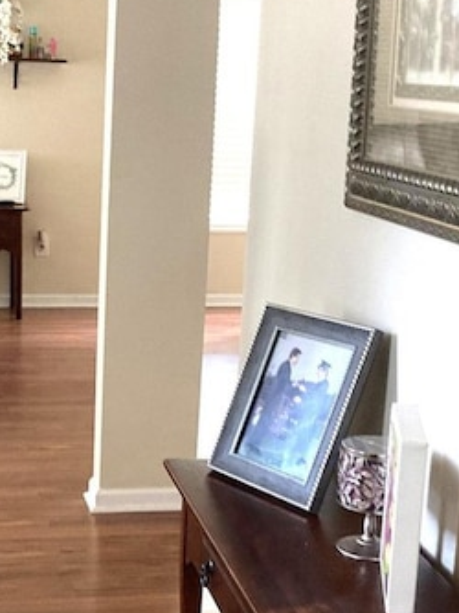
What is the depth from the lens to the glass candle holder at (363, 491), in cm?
198.0
